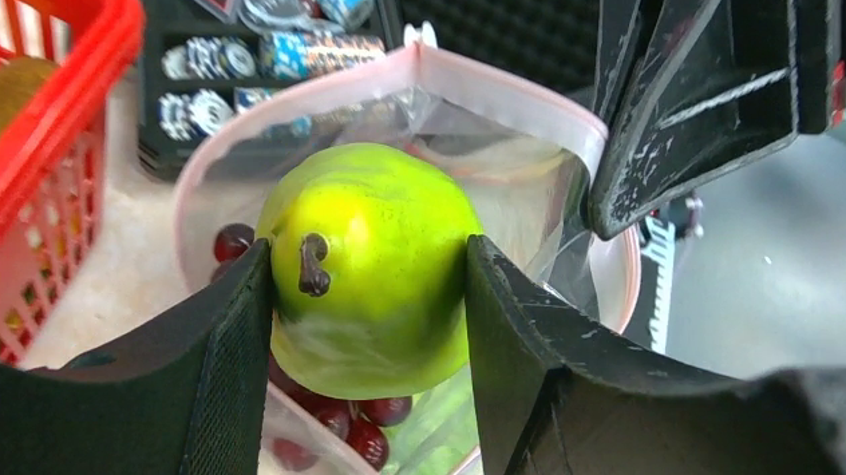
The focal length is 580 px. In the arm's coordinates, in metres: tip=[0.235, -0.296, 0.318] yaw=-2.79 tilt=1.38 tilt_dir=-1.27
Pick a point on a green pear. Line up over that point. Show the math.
Green pear: pixel (367, 218)
Spot straight below the gripper: (374, 250)
Error right in the image ≈ -0.007 m
Error up in the image ≈ -0.003 m
Image right, in the arm's axes = (cos(yaw), sin(yaw)) = (cos(-2.79), sin(-2.79)) = (-0.939, -0.344)
Image up, in the arm's axes = (-sin(yaw), cos(yaw)) = (0.344, -0.939)
Move = error right × image right + error up × image up = -0.007 × (-0.939, -0.344) + (-0.003) × (0.344, -0.939) = (0.006, 0.005) m
New position = tip + move = (0.235, -0.296) + (0.006, 0.005) = (0.241, -0.291) m
Distance to move = √(0.006² + 0.005²) = 0.008 m
Already lined up (within 0.02 m)? 0.008 < 0.02, so yes
